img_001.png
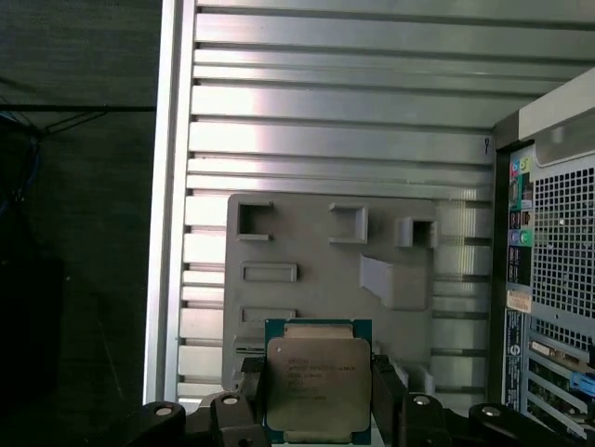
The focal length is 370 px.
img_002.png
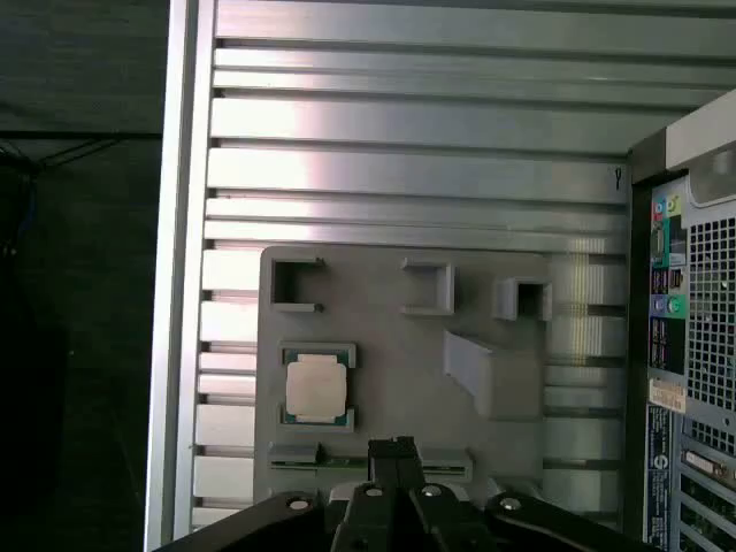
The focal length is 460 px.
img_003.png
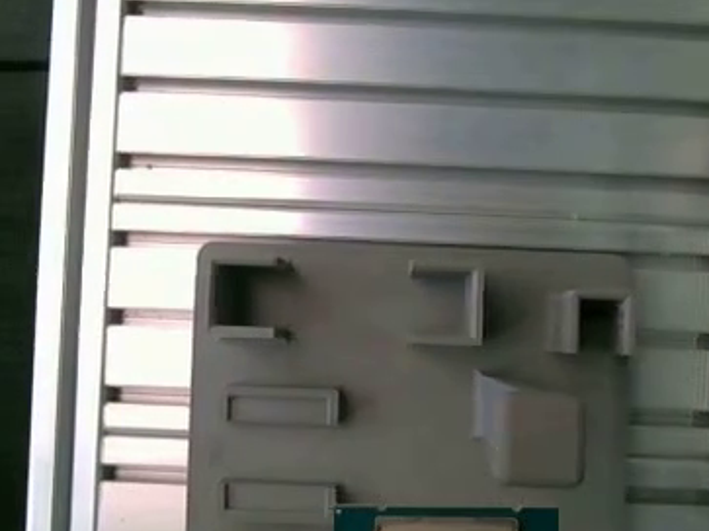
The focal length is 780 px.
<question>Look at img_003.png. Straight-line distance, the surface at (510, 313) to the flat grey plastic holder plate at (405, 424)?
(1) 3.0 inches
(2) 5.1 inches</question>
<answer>1</answer>
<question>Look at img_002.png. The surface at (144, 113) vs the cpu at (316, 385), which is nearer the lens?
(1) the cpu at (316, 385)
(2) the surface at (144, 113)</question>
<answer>1</answer>
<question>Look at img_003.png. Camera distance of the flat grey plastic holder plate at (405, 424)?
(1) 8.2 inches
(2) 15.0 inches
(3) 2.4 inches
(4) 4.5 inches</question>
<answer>2</answer>
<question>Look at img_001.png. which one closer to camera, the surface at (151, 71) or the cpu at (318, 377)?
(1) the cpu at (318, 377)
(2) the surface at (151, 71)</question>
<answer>1</answer>
